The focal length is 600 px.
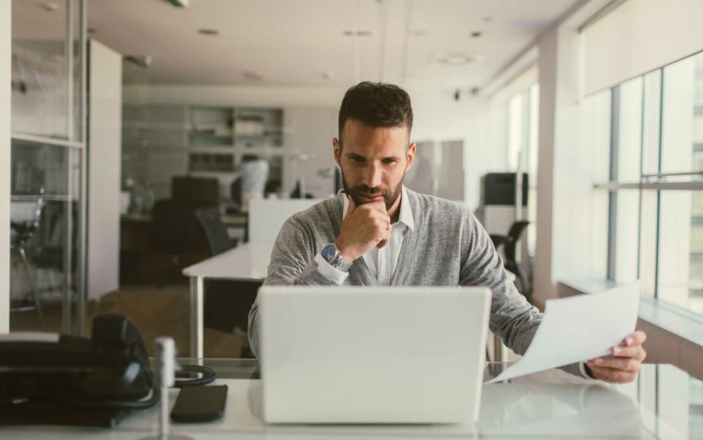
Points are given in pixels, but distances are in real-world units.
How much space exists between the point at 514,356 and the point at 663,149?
3.16 meters

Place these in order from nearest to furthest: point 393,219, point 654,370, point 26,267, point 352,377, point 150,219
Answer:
1. point 352,377
2. point 654,370
3. point 393,219
4. point 26,267
5. point 150,219

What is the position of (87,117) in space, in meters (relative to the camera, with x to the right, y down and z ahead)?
(-2.34, -0.91, 5.36)

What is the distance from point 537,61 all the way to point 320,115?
3938 millimetres

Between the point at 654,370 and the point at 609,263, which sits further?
the point at 609,263

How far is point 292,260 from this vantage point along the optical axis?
1385 mm

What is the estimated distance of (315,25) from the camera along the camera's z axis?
19.7ft

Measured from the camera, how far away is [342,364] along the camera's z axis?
764 millimetres

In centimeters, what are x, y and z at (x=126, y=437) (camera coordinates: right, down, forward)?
(-30, 29, 81)

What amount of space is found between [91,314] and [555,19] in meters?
4.89

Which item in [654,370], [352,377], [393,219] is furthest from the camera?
[393,219]

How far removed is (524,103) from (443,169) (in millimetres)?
2533

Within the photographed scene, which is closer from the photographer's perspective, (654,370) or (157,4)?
(654,370)

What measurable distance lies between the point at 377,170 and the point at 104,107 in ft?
16.5

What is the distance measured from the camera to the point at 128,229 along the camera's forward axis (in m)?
7.12

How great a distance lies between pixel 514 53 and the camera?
717 centimetres

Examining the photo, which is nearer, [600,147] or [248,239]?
[248,239]

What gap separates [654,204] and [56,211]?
13.3 feet

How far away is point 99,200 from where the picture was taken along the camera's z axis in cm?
581

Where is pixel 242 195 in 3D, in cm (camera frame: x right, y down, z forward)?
(-124, -28, 693)

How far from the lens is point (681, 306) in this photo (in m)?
3.70

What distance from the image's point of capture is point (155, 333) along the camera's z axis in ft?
14.3

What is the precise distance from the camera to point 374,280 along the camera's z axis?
4.74 ft
